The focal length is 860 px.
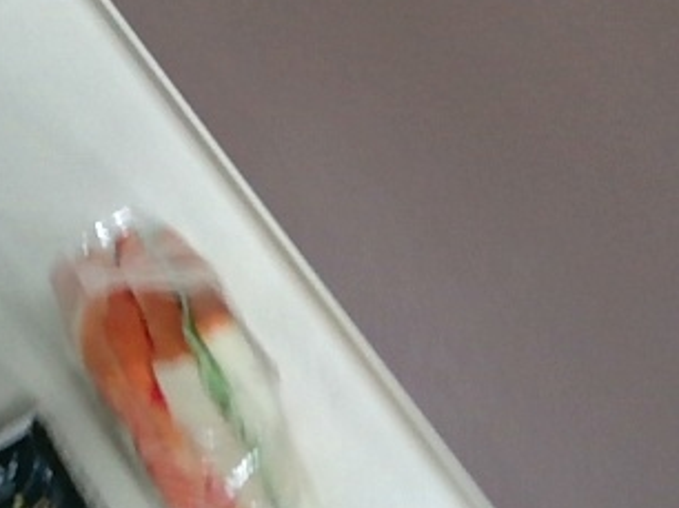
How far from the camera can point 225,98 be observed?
359 millimetres

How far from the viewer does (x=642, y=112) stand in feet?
1.289

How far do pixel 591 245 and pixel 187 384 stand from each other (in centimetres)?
20.1

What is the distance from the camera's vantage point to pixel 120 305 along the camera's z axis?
26.9cm

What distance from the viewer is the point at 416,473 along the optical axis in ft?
1.181

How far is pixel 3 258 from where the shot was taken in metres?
0.336

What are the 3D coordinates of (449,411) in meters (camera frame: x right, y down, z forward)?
(0.045, 0.066, 0.367)

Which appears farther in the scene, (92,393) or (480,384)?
(480,384)

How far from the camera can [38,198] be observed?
34.1 cm

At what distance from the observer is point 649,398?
0.383 m

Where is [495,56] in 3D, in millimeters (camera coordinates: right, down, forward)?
(68, -87, 383)

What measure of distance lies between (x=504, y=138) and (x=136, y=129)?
6.26 inches

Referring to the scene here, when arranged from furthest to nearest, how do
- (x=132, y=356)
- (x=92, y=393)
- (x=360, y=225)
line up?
(x=360, y=225) → (x=92, y=393) → (x=132, y=356)

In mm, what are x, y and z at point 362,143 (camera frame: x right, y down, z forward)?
(9, -48, 369)

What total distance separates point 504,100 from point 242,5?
12.2cm

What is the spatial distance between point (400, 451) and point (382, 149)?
0.127m

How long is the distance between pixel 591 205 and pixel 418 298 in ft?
0.290

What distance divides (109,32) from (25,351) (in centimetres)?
13.7

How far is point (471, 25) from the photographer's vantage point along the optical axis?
382mm

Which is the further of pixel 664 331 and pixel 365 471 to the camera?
pixel 664 331

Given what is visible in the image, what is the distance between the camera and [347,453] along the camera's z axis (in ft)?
1.165

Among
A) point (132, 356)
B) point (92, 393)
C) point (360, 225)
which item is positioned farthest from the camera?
point (360, 225)
